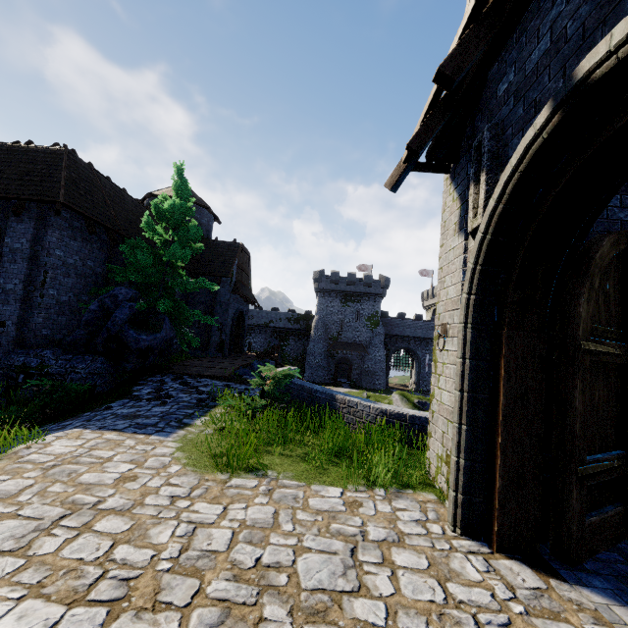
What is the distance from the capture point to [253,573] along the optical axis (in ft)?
8.29

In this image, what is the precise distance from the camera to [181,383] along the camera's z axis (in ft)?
34.4

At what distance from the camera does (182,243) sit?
1416cm

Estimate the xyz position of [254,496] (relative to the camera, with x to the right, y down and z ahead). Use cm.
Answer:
(-71, 218, 376)

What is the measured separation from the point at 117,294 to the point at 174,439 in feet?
28.0

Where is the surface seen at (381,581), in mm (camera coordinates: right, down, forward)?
(549, 2185, 2566)

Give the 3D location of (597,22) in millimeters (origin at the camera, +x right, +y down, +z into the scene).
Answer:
(2115, -2181, 2346)

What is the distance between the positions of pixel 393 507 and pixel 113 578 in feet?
9.36

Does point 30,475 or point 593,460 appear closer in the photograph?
point 593,460

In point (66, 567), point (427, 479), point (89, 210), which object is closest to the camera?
point (66, 567)

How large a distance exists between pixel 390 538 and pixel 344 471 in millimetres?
1170

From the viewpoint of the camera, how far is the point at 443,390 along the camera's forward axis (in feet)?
14.7

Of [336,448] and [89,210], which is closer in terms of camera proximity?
[336,448]

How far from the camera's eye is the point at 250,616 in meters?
2.14

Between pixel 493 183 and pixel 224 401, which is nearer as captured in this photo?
pixel 493 183

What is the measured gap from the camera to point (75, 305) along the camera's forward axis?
12820 mm

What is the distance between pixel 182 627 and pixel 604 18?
16.7 ft

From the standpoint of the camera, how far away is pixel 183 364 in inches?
613

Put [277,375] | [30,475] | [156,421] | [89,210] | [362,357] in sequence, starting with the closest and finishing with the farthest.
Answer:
[30,475] < [156,421] < [277,375] < [89,210] < [362,357]

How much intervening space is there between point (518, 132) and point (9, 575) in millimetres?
5847

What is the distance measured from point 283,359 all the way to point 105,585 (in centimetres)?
4950

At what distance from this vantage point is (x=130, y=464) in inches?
167

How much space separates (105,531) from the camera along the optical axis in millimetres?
2861
